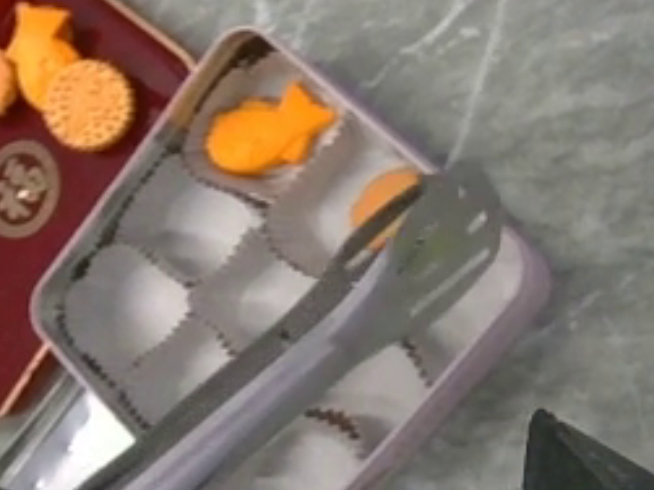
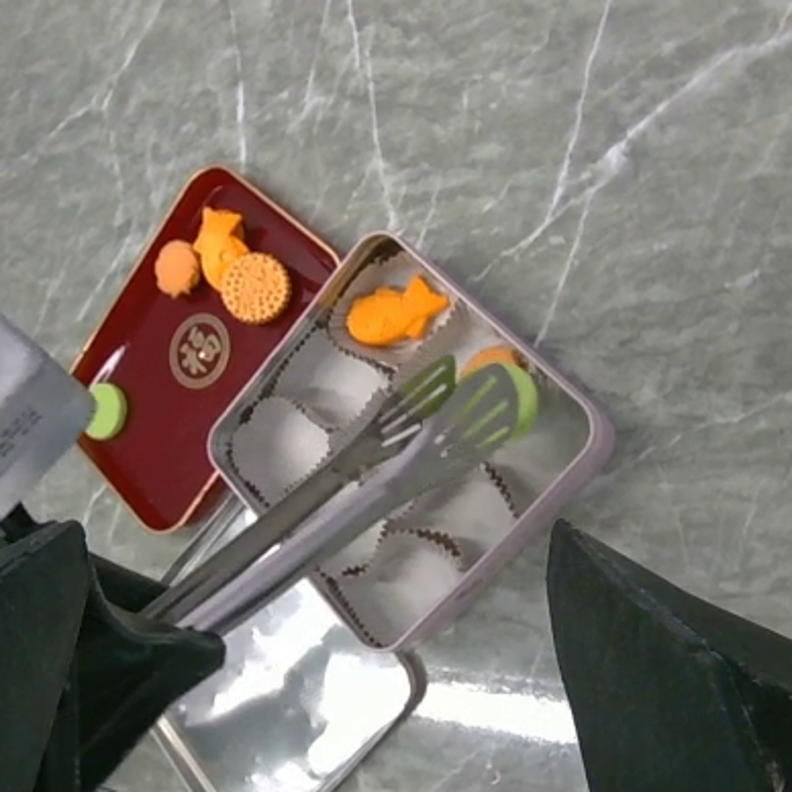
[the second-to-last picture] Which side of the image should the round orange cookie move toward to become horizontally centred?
right
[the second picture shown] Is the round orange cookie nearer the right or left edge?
left
